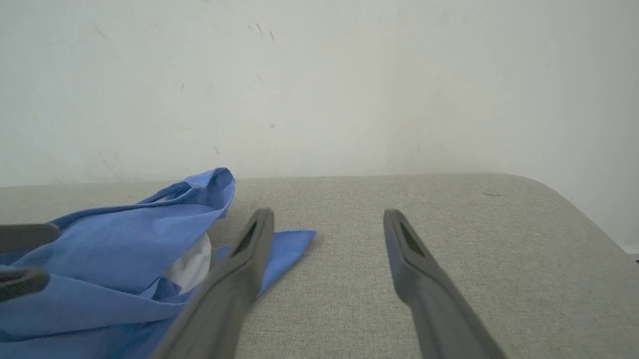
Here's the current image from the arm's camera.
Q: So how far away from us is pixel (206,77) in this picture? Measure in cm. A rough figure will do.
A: Around 50 centimetres.
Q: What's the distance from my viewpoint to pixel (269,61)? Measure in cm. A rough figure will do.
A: Around 48 centimetres.
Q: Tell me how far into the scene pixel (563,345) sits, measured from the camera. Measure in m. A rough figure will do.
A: Around 0.19 metres.
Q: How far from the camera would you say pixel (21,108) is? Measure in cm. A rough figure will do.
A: Around 58 centimetres.
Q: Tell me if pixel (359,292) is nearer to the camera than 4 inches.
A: No.
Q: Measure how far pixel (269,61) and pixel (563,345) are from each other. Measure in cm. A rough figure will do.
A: Around 50 centimetres.
